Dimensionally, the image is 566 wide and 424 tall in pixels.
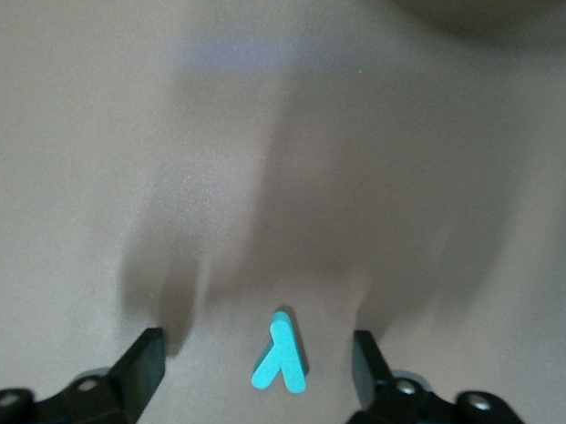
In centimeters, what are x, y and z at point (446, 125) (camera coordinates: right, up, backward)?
(6.6, 3.5, -14.1)

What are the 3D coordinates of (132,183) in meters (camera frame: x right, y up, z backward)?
(-0.061, 0.012, -0.143)

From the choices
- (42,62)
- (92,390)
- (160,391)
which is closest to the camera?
(92,390)

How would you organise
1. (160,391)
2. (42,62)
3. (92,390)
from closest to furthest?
(92,390), (42,62), (160,391)

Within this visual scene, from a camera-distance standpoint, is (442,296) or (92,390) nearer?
(92,390)

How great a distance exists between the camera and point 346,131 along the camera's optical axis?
14.1 centimetres

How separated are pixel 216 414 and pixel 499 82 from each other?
187mm

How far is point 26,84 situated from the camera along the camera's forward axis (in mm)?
137

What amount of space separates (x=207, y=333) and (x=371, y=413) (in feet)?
0.278

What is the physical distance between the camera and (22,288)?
0.491 ft

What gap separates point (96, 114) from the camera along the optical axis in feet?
0.455

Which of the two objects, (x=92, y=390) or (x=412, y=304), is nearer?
(x=92, y=390)

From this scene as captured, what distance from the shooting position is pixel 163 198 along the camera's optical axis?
0.473 feet

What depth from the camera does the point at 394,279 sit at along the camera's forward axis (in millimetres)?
151

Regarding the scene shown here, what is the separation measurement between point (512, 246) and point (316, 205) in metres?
0.087

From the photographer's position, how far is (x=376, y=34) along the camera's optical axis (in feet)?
0.443

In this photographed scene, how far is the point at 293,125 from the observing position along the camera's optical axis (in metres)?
0.140

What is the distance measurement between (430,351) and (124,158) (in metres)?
0.156

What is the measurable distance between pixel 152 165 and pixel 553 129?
164 mm

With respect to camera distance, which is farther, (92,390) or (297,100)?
(297,100)

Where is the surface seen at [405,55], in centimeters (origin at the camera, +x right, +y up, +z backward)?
(4.8, 6.1, -13.6)

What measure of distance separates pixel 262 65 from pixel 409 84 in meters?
0.059

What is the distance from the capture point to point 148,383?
13.3 centimetres
